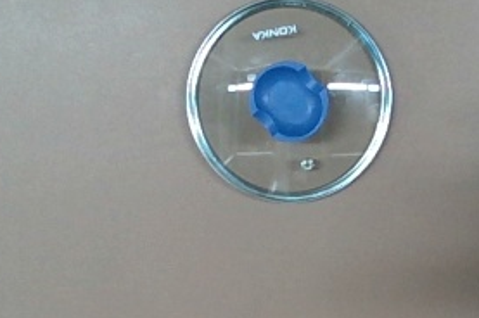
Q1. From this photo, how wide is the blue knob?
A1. About 6.1 cm, judging by the image.

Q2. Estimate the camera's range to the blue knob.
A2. I'd say 52.2 cm.

